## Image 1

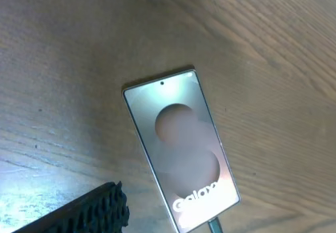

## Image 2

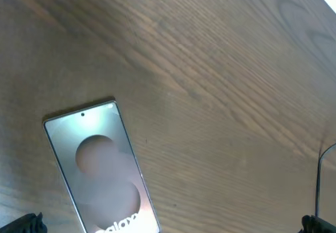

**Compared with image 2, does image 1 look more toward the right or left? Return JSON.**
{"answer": "left"}

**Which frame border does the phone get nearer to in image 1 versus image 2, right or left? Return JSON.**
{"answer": "right"}

